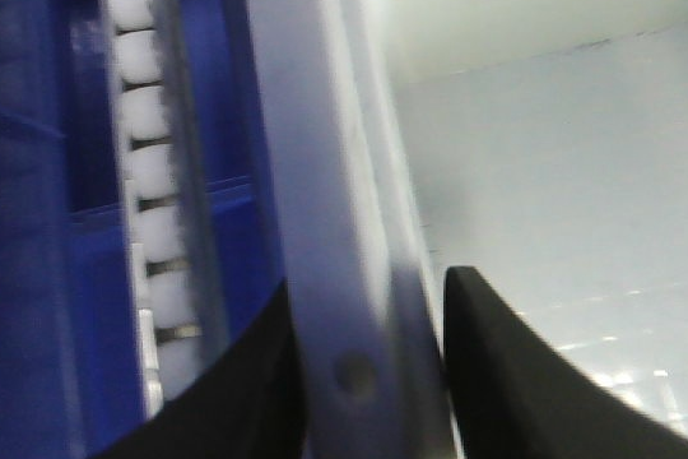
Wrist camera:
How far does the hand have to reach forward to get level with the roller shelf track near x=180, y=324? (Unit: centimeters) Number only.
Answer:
16.8
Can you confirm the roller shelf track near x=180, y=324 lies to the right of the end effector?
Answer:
no
